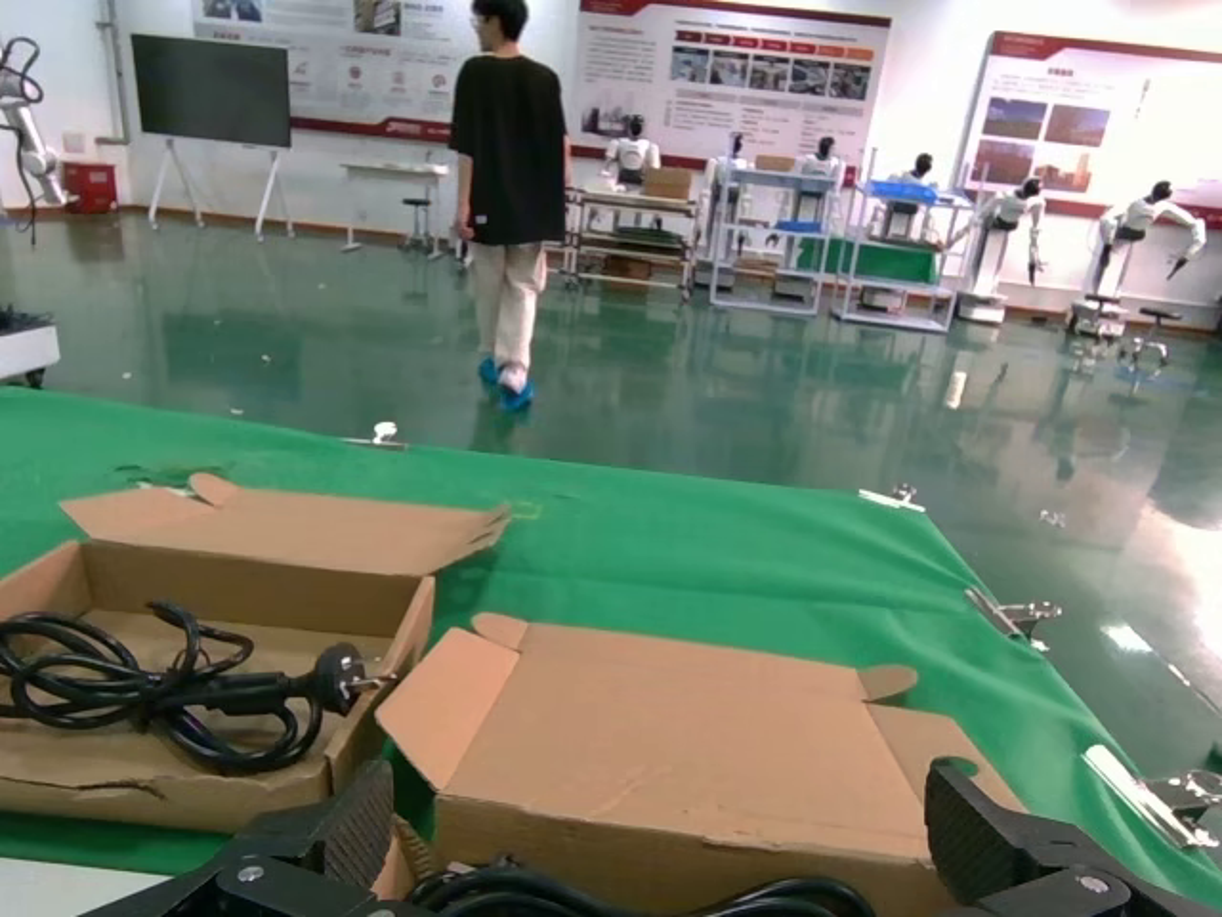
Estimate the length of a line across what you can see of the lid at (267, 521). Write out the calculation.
Actual size ≈ 31.1 cm
Edge pixels: (74, 500), (491, 546)
Size in the image = √((491 − 74)² + (546 − 500)²) = 420 px
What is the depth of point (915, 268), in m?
6.126
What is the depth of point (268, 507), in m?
0.689
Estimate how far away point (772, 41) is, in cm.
612.9
